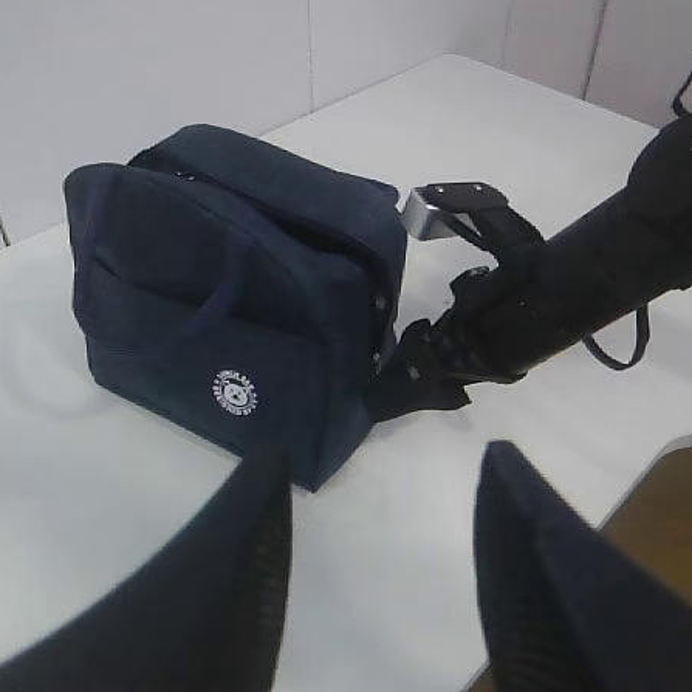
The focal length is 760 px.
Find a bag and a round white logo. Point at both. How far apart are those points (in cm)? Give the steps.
Bag: pixel (239, 265), depth ≈ 43.0 cm
Round white logo: pixel (232, 389), depth ≈ 48.5 cm
Difference in the image plane ≈ 7.8 cm
Depth difference = 48.5 − 43.0 = 5.5 cm
Total distance = √(difference in the image plane² + depth difference²) = √(7.8² + 5.5²) = 9.5 cm
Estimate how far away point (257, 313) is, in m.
0.440
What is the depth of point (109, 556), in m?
0.489
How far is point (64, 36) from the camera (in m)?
0.658
